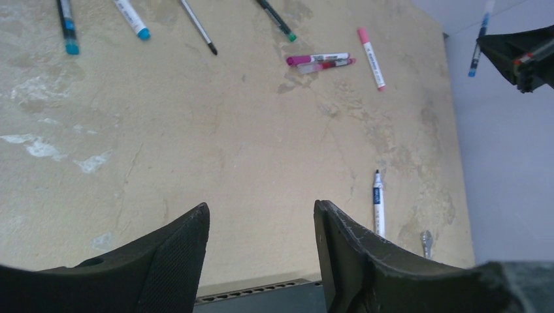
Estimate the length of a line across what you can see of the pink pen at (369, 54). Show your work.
Actual size ≈ 12.3 cm
Edge pixels: (360, 27), (382, 89)
Size in the image = √((382 − 360)² + (89 − 27)²) = 66 px
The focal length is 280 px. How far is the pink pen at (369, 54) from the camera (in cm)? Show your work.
Depth = focal length × actual size / size in the image = 280 × 12.3 / 66 = 52.2 cm
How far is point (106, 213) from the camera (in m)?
0.24
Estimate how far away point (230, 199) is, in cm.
31.7
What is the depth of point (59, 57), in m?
0.24
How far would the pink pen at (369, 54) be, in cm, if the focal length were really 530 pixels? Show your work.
Depth = focal length × actual size / size in the image = 530 × 12.3 / 66 = 98.8 cm
